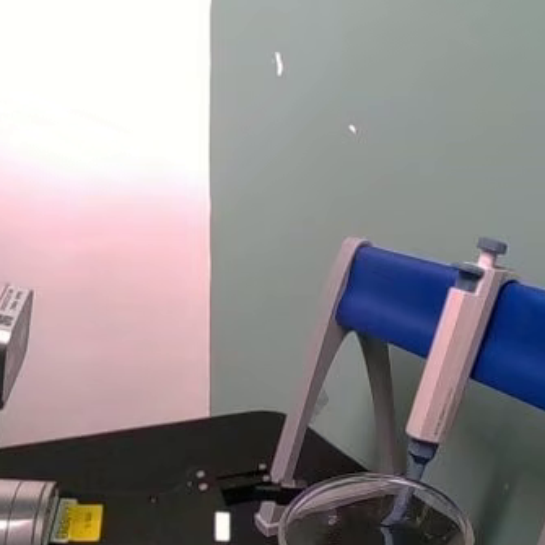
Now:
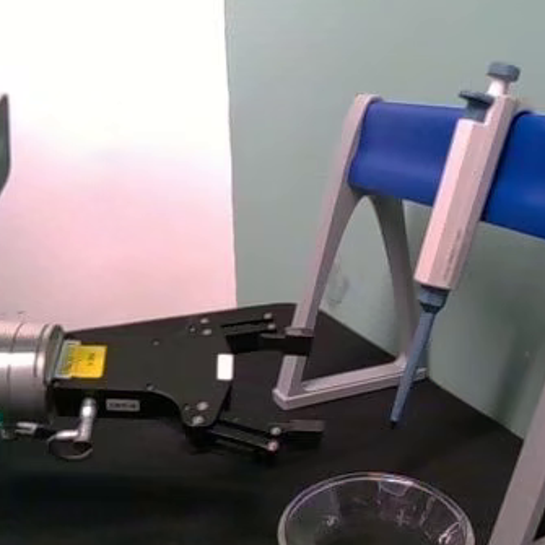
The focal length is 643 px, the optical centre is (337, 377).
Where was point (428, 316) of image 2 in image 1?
[418, 466]
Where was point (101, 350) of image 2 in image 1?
[98, 510]
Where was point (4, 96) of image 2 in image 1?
[30, 293]
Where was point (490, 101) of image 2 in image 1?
[480, 274]
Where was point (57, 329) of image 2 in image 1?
[55, 488]
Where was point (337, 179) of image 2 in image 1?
[325, 317]
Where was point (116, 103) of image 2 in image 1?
[101, 209]
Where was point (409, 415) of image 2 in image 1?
hidden
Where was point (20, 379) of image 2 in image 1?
out of view
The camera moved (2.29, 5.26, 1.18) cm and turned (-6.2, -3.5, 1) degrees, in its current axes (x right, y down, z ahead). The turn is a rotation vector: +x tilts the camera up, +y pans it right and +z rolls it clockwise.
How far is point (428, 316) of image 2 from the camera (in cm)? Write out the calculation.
Same point in image 1: (418, 466)
Lens distortion: small
Without the rotation = (418, 466) rotated by (6.2, 3.5, -1) degrees = (458, 395)
Disparity in y = 395 - 316 = 79 px
Pixels from centre = 395 - 377 = 18 px
Depth = (focal length * move down - pixels from centre * move ahead) / disparity = (643 * 5.26 - 18 * 1.18) / 79 = (3382.18 - 21.24) / 79 = 3360.94 / 79 = 42.5 cm
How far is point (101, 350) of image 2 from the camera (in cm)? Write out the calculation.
Same point in image 1: (98, 510)
Lens distortion: small
Without the rotation = (98, 510) rotated by (6.2, 3.5, -1) degrees = (147, 440)
Disparity in y = 440 - 350 = 90 px
Pixels from centre = 440 - 377 = 63 px
Depth = (focal length * move down - pixels from centre * move ahead) / disparity = (643 * 5.26 - 63 * 1.18) / 90 = (3382.18 - 74.34) / 90 = 3307.84 / 90 = 36.8 cm
